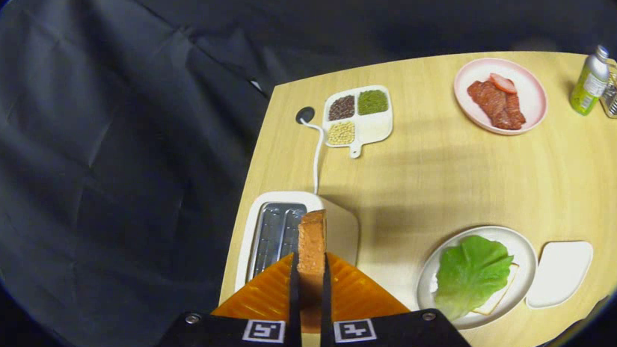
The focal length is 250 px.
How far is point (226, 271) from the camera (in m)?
0.543
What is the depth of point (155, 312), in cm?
59.2
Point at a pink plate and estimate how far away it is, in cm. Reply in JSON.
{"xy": [475, 71], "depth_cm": 43.3}
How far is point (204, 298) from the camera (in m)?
0.778
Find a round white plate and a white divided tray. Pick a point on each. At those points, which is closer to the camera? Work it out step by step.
Round white plate: at (499, 234), depth ≈ 28.0 cm
White divided tray: at (375, 123), depth ≈ 50.8 cm
Depths: 28.0 < 50.8
Closer to the camera: round white plate
